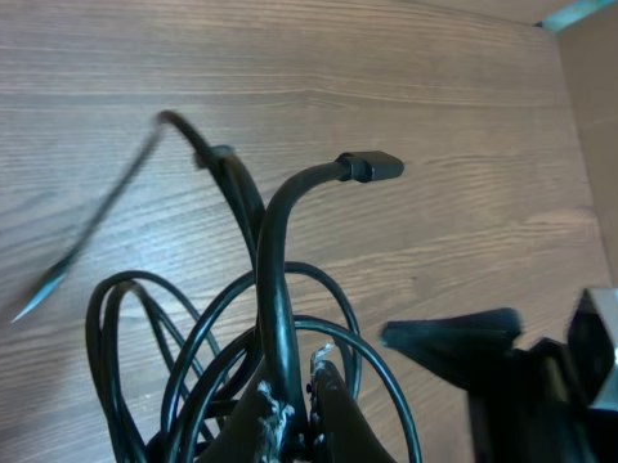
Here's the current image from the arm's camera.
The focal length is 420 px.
distance from camera to the surface at 465,295: 63 cm.
the surface at 32,350 depth value: 35 cm.
lens-to-surface at 36,398 distance: 35 cm.
the surface at 278,124 camera range: 51 cm.
